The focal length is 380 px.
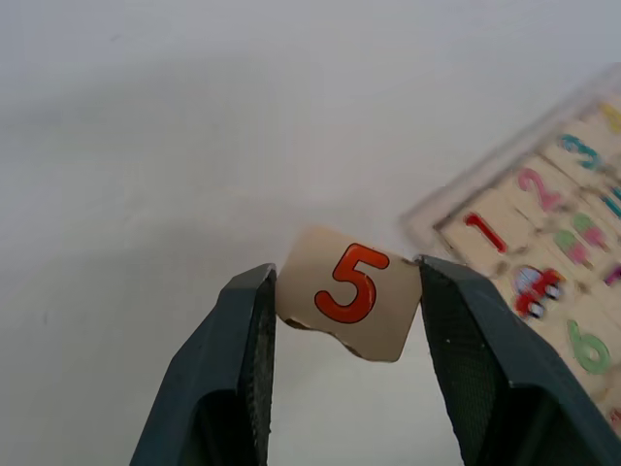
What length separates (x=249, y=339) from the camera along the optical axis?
0.065m

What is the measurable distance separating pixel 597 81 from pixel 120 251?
25.6cm

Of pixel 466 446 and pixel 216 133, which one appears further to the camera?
pixel 216 133

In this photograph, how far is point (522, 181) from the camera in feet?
0.569

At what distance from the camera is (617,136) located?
19.3cm

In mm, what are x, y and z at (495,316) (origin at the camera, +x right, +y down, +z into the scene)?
(33, 15, 67)

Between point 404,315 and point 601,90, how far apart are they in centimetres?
20.2

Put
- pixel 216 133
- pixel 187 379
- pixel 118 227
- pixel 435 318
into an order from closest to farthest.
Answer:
pixel 187 379 → pixel 435 318 → pixel 118 227 → pixel 216 133

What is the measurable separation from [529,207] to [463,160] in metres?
0.035

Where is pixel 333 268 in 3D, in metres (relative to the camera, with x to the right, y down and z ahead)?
(0.006, 0.009, 0.097)

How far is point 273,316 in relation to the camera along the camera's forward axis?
9.4 cm

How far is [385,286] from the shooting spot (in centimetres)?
9.5

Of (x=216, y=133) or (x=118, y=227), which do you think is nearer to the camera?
(x=118, y=227)

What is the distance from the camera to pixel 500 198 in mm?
168

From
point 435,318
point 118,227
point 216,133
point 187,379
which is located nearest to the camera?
point 187,379

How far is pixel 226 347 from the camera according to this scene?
0.064m

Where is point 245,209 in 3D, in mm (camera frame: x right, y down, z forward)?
(-25, -9, 149)

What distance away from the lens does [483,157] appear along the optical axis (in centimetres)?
17.7

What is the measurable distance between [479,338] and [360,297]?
0.114 ft

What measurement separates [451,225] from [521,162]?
0.053 metres

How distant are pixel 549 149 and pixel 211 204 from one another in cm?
16.2

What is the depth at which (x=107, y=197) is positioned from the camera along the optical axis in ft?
0.469

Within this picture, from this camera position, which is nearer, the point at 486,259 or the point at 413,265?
the point at 413,265
